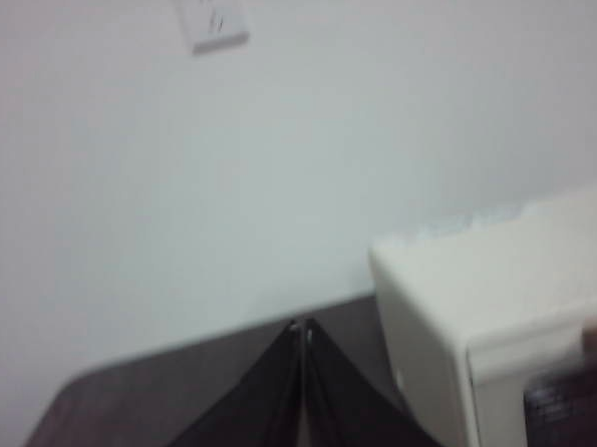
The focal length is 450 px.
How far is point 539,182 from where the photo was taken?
789 mm

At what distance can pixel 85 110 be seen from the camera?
67.6 cm

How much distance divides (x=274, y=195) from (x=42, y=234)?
36.2 cm

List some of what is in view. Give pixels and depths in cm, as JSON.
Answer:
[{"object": "oven", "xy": [497, 315], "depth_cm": 29.9}]

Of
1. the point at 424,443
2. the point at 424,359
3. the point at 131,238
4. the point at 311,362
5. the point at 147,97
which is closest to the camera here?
the point at 424,443

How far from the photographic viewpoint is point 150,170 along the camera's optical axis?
27.85 inches

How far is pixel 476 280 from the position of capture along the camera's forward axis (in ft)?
1.138

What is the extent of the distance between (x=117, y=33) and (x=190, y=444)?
0.702m

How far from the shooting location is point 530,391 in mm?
296

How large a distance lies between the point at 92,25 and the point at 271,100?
271mm

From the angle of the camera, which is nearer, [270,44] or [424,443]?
[424,443]

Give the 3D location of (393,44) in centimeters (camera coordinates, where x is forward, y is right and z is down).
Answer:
(70.2, 14.7, -27.6)

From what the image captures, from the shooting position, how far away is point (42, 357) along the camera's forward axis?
76.0cm

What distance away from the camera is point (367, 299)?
0.788 metres

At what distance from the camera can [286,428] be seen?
3.82 inches

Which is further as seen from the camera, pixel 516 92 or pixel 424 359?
pixel 516 92

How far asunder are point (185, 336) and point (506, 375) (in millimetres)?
600

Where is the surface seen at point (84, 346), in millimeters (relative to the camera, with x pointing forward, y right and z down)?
(765, -355, 204)
